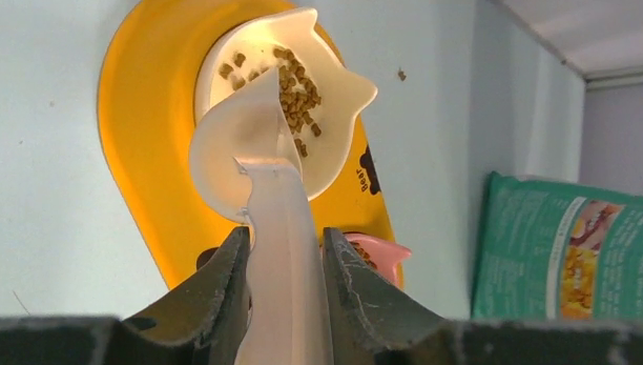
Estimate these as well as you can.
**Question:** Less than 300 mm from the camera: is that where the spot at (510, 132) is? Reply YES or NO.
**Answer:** NO

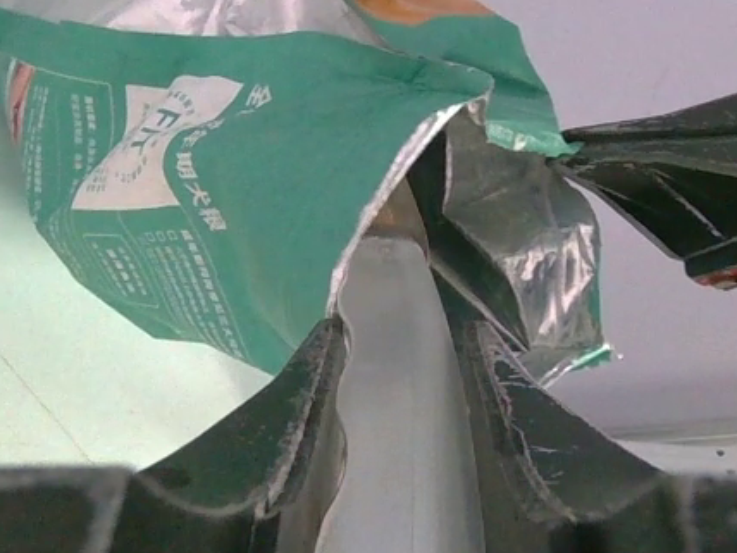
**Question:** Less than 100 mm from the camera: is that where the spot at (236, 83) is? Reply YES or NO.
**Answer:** NO

